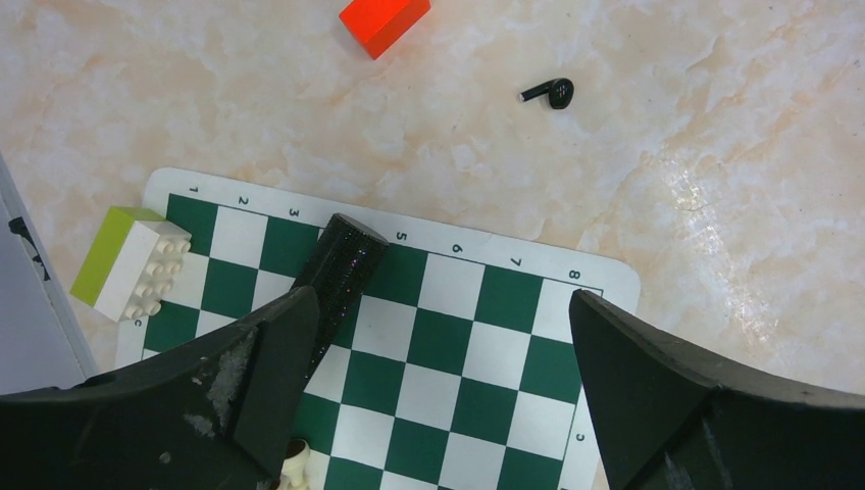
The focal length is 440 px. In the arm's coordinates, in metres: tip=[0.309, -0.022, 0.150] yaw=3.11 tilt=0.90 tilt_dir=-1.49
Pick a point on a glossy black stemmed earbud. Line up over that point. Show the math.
Glossy black stemmed earbud: at (557, 87)
Where the gripper would land: (469, 280)
Gap right in the picture ≈ 0.054 m
Gap up in the picture ≈ 0.117 m
Picture right, in the arm's axes = (cos(yaw), sin(yaw)) = (cos(3.11), sin(3.11)) = (-1.000, 0.032)
Picture up, in the arm's axes = (-sin(yaw), cos(yaw)) = (-0.032, -1.000)
Move = gap right * picture right + gap up * picture up = 0.054 * (-1.000, 0.032) + 0.117 * (-0.032, -1.000) = (-0.058, -0.115) m
Target = tip + move = (0.309, -0.022) + (-0.058, -0.115) = (0.251, -0.137) m
Distance to move = sqrt((-0.058)^2 + (-0.115)^2) = 0.129 m
Lined up before moving (within 0.02 m)? 0.129 >= 0.02, so no
